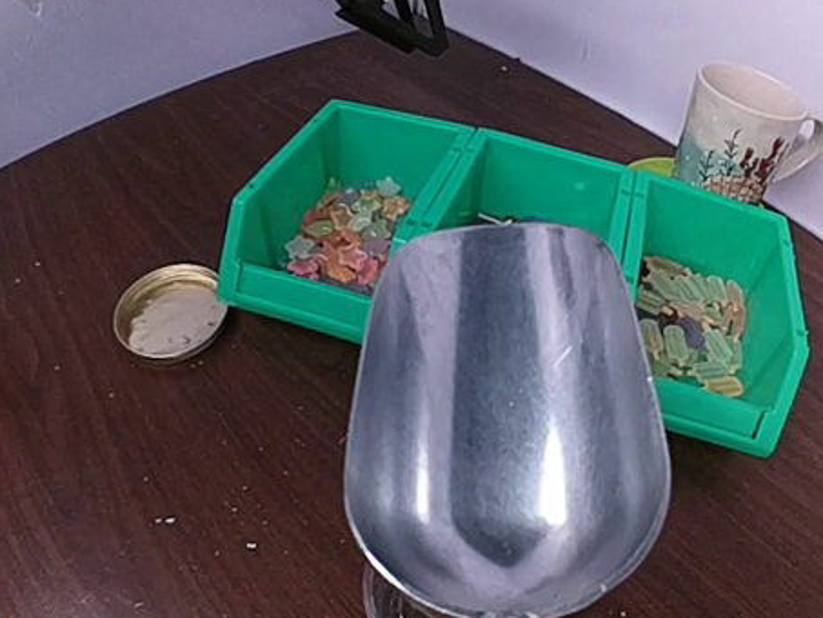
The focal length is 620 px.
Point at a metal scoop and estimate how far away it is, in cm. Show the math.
Position in the image: (509, 484)
Endpoints: (346, 492), (667, 492)
Span in the image = 667 - 346 = 321 px
True span ≈ 5.5 cm
Distance from the camera = focal length × true span / span in the image = 620 × 5.5 / 321 = 10.6 cm
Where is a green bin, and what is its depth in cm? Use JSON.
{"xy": [682, 224], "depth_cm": 44.4}
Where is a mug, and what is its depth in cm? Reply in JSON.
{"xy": [738, 148], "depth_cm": 42.1}
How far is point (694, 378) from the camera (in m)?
0.403
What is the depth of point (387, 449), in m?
0.113
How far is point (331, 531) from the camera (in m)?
0.308
